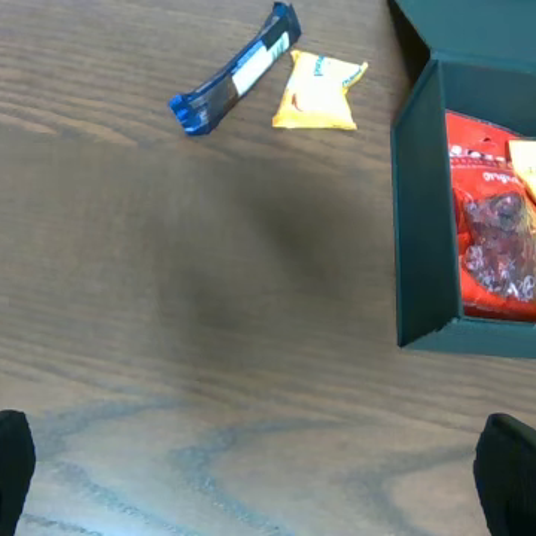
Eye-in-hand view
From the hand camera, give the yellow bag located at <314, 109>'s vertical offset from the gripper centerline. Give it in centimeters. Up 2cm
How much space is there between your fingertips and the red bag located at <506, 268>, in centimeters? Roughly 28cm
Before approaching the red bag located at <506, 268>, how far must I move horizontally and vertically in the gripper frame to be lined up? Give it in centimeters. Right 17cm and down 7cm
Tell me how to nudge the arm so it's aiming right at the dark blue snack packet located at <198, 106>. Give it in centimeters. Left 4cm and up 2cm
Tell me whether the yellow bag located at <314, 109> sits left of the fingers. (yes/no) No
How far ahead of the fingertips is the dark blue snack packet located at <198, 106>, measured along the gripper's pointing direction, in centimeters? Roughly 30cm
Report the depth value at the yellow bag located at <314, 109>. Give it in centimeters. Roughly 36cm
